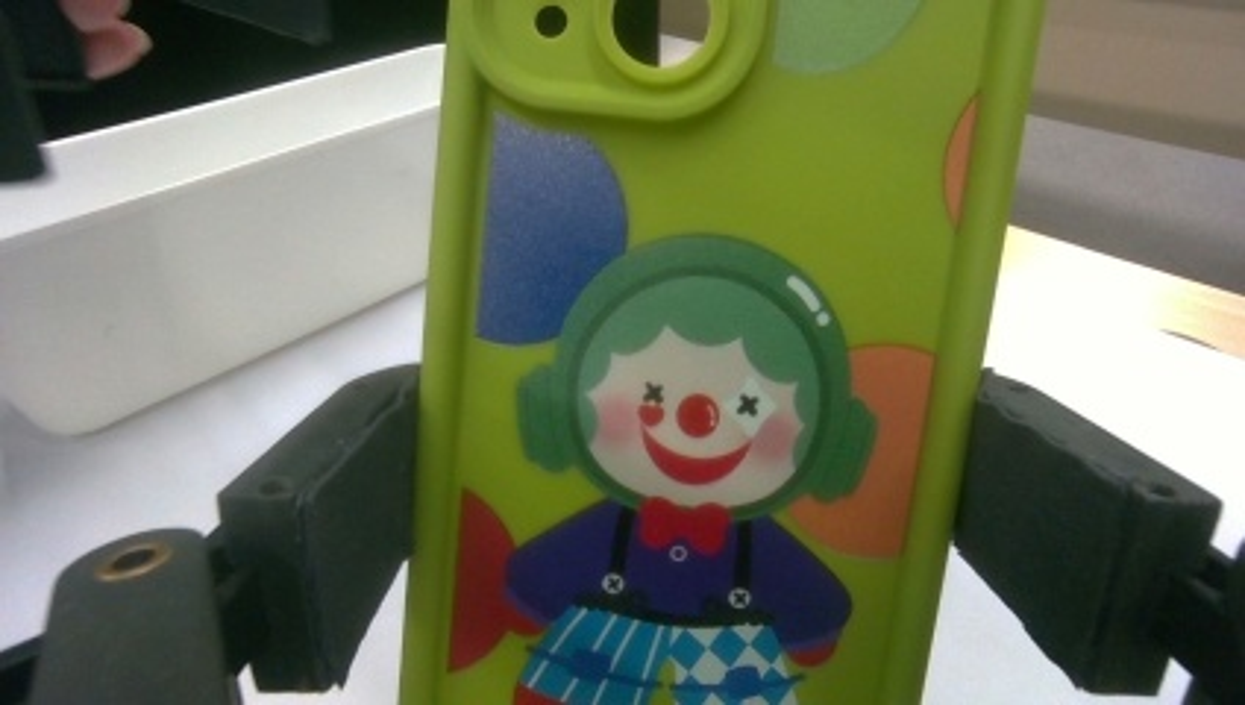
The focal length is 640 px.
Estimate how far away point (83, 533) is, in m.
0.24
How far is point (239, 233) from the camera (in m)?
0.28
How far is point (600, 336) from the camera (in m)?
0.08
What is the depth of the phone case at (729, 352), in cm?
8.0
